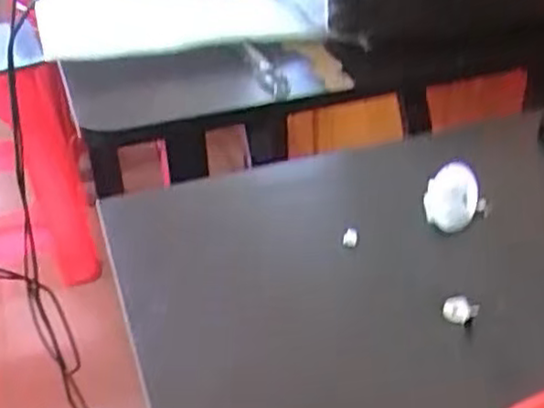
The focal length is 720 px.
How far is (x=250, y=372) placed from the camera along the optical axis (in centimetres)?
59.6

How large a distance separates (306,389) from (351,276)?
0.126 meters

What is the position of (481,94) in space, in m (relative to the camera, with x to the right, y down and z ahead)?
(0.190, -0.099, 0.651)

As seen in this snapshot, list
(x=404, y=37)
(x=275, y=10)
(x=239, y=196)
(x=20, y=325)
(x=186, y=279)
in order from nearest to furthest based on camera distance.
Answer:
1. (x=239, y=196)
2. (x=186, y=279)
3. (x=404, y=37)
4. (x=275, y=10)
5. (x=20, y=325)

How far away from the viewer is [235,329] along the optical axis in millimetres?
573

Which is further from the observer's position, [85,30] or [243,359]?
[85,30]

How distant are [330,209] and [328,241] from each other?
0.036m

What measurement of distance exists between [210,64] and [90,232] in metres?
0.904

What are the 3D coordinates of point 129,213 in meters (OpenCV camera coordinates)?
(-0.097, 0.007, 0.491)

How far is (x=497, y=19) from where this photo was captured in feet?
1.993

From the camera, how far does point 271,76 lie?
1.853ft

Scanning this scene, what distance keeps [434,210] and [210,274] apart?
19.7 cm

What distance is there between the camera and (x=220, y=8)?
2.633 ft

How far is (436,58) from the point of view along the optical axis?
618 mm

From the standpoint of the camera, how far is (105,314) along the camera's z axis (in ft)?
4.743

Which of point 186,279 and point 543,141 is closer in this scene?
point 543,141

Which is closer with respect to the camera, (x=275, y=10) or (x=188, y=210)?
(x=188, y=210)

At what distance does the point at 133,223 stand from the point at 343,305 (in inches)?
6.60

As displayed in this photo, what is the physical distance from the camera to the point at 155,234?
507mm

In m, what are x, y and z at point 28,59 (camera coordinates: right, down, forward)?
(-0.409, -0.244, 1.208)

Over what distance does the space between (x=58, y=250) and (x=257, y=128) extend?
0.928 metres

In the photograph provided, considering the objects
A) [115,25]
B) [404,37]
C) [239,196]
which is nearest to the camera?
[239,196]

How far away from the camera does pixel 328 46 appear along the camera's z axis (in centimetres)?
59.7
